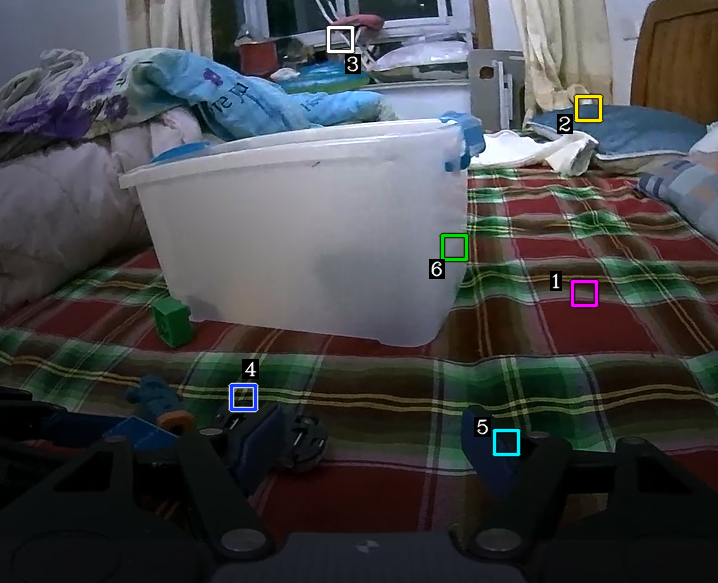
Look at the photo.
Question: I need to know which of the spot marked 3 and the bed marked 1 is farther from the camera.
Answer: spot marked 3

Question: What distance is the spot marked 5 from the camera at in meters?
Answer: 0.093

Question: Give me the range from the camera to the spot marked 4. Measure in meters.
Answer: 0.253

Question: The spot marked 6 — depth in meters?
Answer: 0.311

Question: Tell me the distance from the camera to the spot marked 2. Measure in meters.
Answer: 1.069

